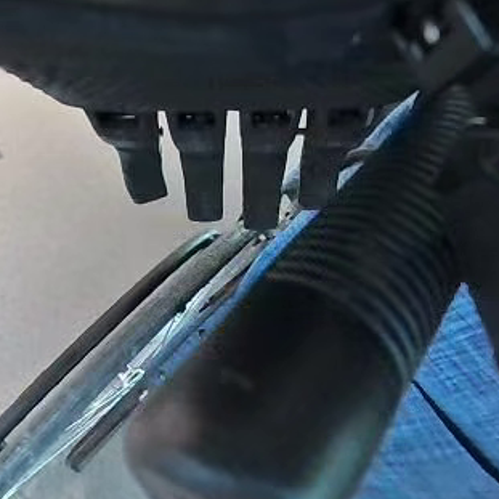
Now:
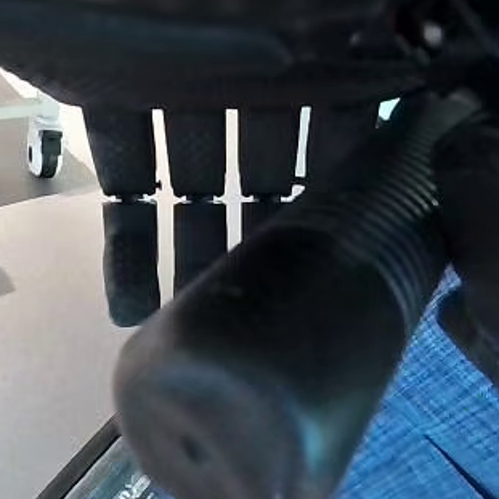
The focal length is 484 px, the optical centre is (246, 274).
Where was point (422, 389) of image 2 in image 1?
hidden
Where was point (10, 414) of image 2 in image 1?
[15, 279]
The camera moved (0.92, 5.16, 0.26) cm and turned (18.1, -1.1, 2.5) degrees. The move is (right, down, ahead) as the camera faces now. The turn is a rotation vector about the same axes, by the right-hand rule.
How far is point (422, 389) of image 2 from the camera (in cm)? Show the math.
Match in image 1: hidden, so can't triangulate
Depth: about 25.5 cm
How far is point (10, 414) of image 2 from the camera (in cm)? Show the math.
Match in image 1: (15, 279)
Lens distortion: small
With the camera's turn undone = (15, 279) rotated by (-18.1, 1.1, -2.5) degrees = (17, 448)
Disparity in y = 448 - 414 = 34 px
Pixels from centre = 448 - 274 = 174 px
Depth = (focal length * move down - pixels from centre * move ahead) / disparity = (484 * 5.16 - 174 * 0.26) / 34 = (2497.44 - 45.24) / 34 = 2452.2 / 34 = 72.1 cm
